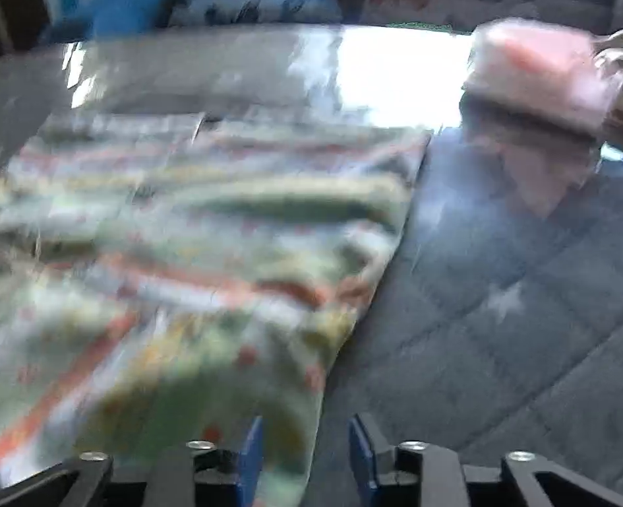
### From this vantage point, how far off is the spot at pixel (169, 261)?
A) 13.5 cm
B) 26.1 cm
B

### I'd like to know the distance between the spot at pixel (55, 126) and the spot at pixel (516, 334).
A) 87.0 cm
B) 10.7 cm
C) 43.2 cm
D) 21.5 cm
C

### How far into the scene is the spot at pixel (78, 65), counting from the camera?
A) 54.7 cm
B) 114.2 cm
A

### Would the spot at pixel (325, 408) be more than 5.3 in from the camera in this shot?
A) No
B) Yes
B

